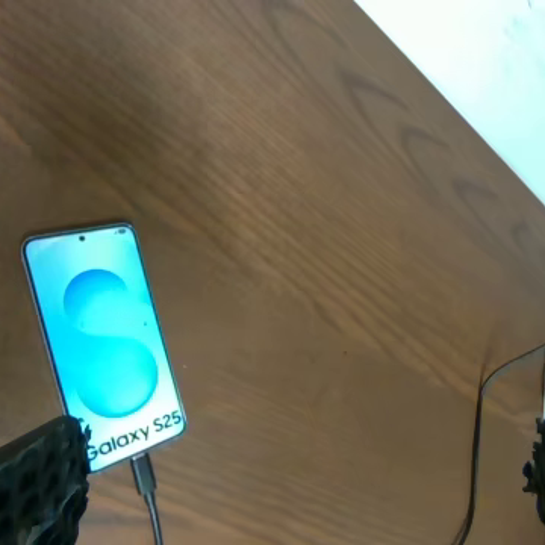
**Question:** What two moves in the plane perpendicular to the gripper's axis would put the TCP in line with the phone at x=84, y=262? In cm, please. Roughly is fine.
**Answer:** 14 left, 6 down

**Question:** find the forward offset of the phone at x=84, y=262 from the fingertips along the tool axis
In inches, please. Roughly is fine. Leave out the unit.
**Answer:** 8

